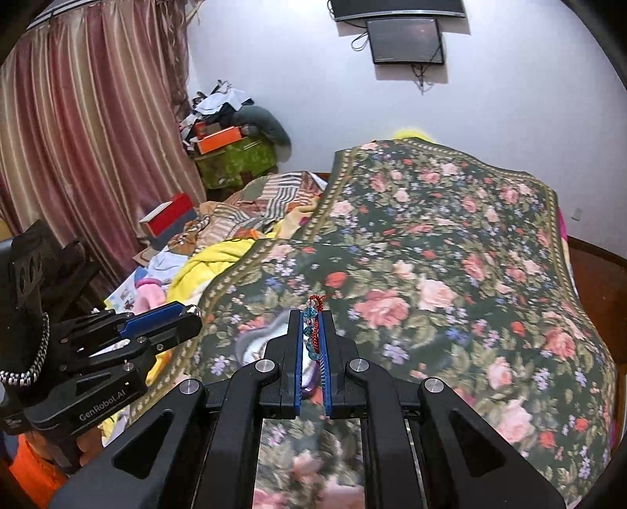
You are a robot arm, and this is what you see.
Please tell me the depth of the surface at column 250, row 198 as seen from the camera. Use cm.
Around 105.0 cm.
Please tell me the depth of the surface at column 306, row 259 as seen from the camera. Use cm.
Around 36.4 cm.
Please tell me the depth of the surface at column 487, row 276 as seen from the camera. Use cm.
Around 31.1 cm.
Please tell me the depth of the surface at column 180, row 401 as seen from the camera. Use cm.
Around 5.7 cm.
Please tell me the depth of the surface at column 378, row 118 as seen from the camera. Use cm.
Around 118.1 cm.
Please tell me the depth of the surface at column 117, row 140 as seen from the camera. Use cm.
Around 110.0 cm.
